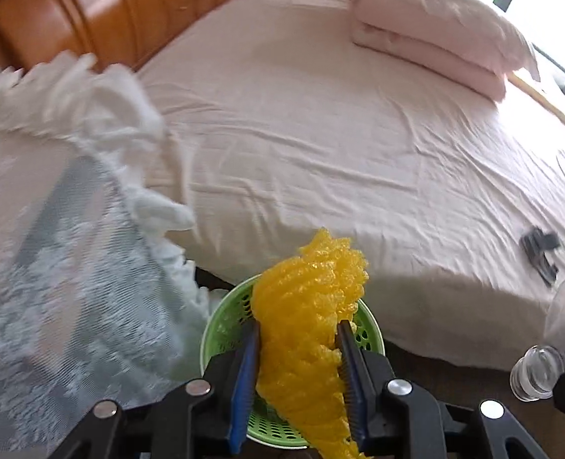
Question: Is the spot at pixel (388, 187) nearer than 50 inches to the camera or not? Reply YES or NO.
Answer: YES.

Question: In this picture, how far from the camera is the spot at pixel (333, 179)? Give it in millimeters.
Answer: About 601 millimeters.

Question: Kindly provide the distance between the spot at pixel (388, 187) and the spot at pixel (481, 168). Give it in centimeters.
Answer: About 34.3 centimeters.

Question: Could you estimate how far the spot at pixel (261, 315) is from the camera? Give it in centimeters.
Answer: About 11.1 centimeters.

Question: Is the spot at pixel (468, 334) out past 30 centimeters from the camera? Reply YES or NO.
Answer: YES.

